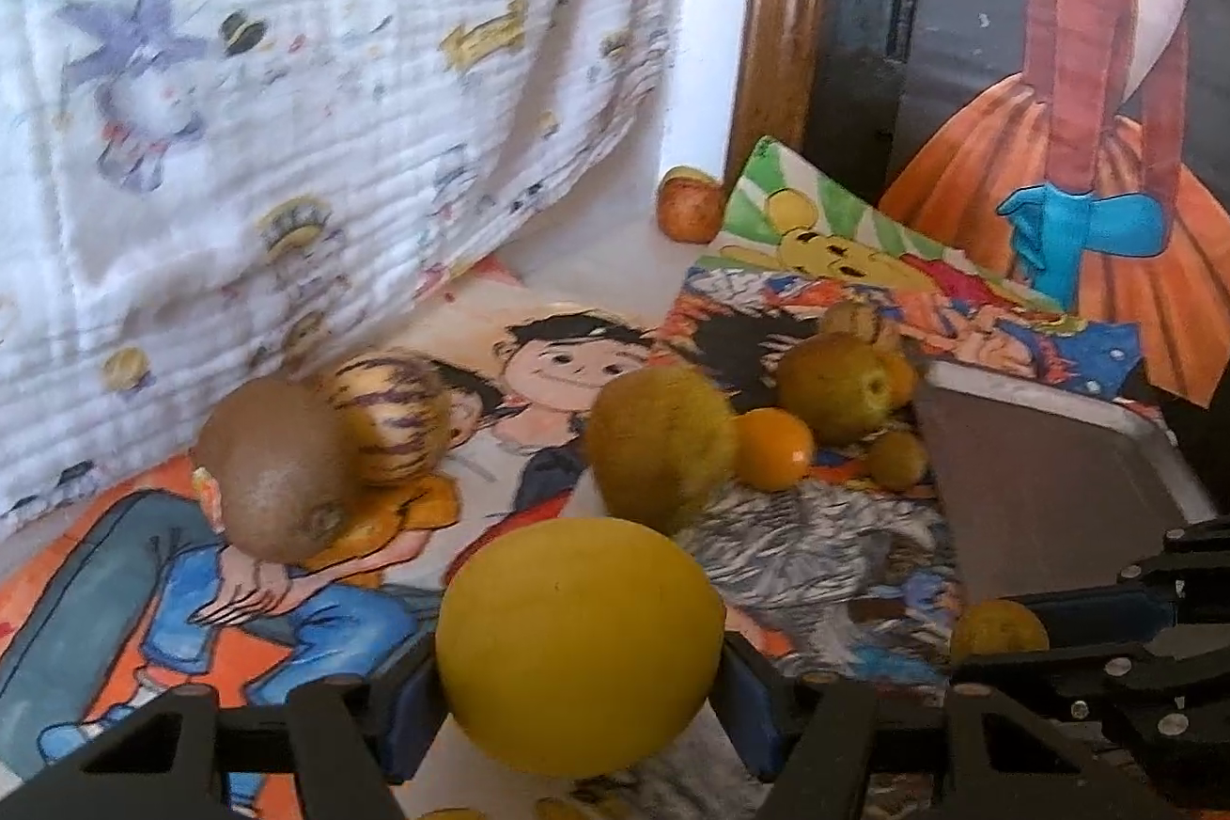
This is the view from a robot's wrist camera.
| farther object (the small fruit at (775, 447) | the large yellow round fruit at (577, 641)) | the small fruit |
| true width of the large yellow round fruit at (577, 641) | 53 millimeters |
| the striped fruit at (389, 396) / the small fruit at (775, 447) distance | 149 millimeters |
